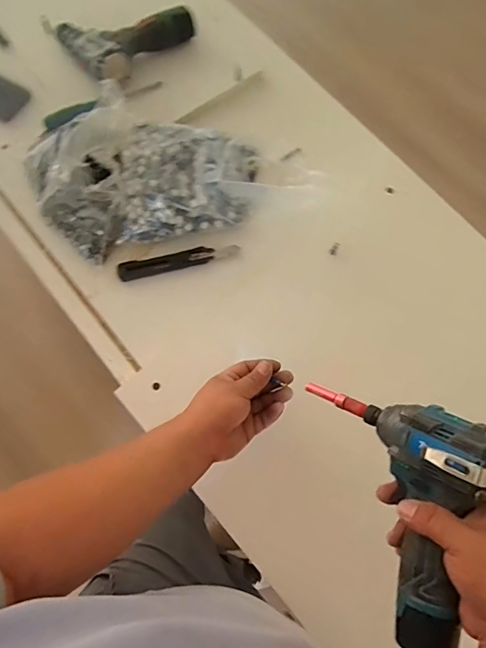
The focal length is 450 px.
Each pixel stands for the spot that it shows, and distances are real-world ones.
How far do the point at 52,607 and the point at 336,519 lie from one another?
489mm

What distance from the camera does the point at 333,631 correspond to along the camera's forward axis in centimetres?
62.4

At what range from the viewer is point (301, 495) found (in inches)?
28.17

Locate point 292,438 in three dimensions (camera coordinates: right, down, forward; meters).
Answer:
(0.083, 0.190, 0.741)

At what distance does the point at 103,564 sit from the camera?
16.15 inches

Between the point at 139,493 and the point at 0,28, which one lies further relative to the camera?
the point at 0,28

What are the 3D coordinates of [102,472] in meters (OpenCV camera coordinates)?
(-0.130, 0.137, 0.411)

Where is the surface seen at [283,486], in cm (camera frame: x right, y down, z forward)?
(6.5, 26.4, 72.4)

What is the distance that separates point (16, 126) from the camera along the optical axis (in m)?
0.805

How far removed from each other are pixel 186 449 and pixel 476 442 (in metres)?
0.273

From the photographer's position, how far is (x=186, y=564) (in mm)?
672

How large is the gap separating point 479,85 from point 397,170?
2123mm

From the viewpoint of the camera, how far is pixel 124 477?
16.60 inches

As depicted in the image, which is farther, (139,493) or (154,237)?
(154,237)

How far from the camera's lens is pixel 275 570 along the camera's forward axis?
26.79 inches

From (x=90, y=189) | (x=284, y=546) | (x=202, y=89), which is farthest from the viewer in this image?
(x=202, y=89)

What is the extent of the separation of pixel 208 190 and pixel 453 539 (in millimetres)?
544

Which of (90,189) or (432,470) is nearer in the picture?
(432,470)

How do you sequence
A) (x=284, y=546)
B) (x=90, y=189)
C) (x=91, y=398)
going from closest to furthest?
(x=90, y=189)
(x=284, y=546)
(x=91, y=398)

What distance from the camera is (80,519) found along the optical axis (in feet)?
1.276

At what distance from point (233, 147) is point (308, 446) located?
49.6 cm

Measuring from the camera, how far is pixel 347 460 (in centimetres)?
71.5

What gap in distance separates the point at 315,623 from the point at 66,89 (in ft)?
3.371
